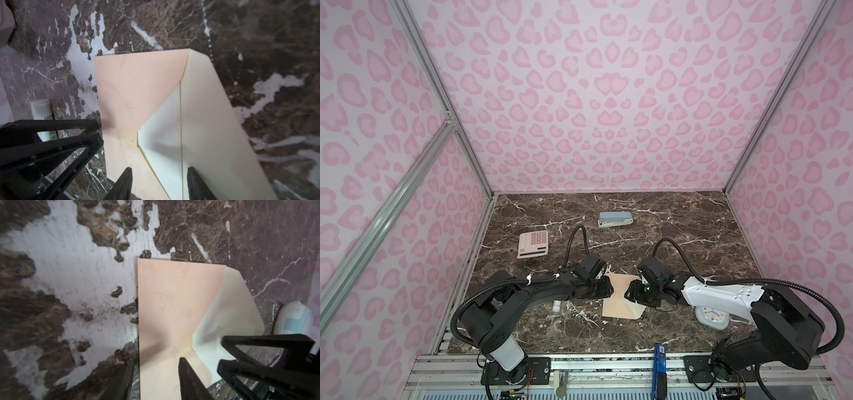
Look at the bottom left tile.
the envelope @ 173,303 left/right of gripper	right
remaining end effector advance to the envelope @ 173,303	34 mm
